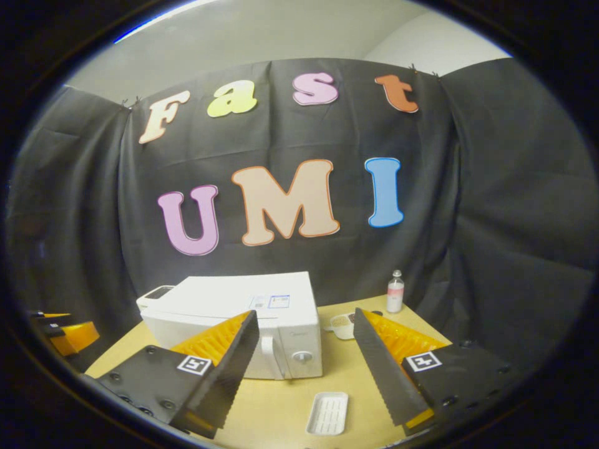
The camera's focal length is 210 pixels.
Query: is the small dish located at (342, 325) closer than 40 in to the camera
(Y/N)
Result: Y.
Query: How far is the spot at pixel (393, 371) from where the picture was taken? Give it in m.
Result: 0.058 m.
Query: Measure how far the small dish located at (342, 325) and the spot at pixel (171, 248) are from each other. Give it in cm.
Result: 75.2 cm.
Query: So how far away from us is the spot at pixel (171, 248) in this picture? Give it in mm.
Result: 718 mm.
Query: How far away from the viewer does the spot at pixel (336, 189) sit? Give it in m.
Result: 0.693 m.
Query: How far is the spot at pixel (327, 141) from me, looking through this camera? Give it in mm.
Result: 670 mm.
